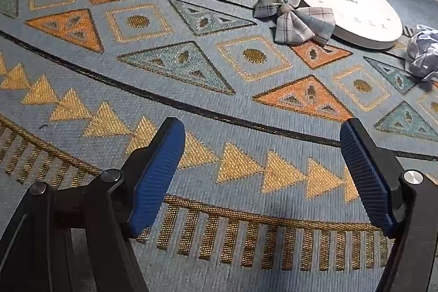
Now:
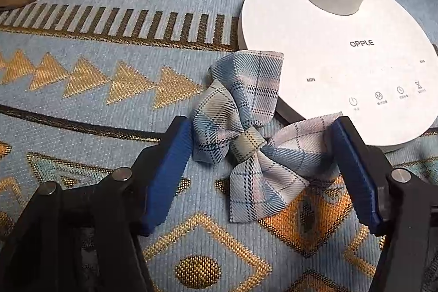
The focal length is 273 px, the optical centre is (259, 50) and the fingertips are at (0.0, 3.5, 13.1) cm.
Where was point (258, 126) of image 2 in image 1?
[291, 4]
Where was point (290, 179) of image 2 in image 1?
[305, 26]
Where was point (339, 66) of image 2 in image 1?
[338, 7]
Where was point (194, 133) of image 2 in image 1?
[261, 2]
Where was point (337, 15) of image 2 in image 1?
out of view
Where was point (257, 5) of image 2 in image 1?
out of view
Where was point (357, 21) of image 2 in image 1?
out of view
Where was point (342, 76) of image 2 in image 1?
[337, 7]
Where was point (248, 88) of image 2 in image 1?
out of view
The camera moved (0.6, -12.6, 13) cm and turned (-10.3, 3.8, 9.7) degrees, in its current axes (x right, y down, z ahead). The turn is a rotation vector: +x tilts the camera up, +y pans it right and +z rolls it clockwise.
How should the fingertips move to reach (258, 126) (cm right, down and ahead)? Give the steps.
Same point in image 1: (291, 4)
Lens distortion: small
Without the rotation = (291, 4) rotated by (10.3, -3.8, -9.7) degrees = (261, -52)
Parallax in y = -52 - 126 = -178 px
Pixels from centre = -52 - 50 = -102 px
Depth = (focal length * move down - pixels from centre * move ahead) / parallax = (273 * (-12.6) - (-102) * 13) / (-178) = (-3439.8 - (-1326)) / (-178) = -2113.8 / (-178) = 11.9 cm
Right of the camera = (x - centre x) * depth / focal length = (258 - 259) * 11.9 / 273 = 0.0 cm
Down from the camera = (y - centre y) * depth / focal length = (126 - 50) * 11.9 / 273 = 3.3 cm
Offset = (right, down, depth) - fingertips = (0.0, 3.3, 11.9) - (0.0, 3.5, 13.1) = (0.0, -0.2, -1.2) cm
Between the fingers? yes
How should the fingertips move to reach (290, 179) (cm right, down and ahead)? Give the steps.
Same point in image 1: (305, 26)
Lens distortion: large, but it mostly cancels out here
Without the rotation = (305, 26) rotated by (10.3, -3.8, -9.7) degrees = (279, -30)
Parallax in y = -30 - 179 = -209 px
Pixels from centre = -30 - 50 = -80 px
Depth = (focal length * move down - pixels from centre * move ahead) / parallax = (273 * (-12.6) - (-80) * 13) / (-209) = (-3439.8 - (-1040)) / (-209) = -2399.8 / (-209) = 11.5 cm
Right of the camera ~ 1.4 cm
Down from the camera ~ 5.9 cm
Offset = (right, down, depth) - fingertips = (1.4, 5.9, 11.5) - (0.0, 3.5, 13.1) = (1.4, 2.4, -1.6) cm
Between the fingers? no
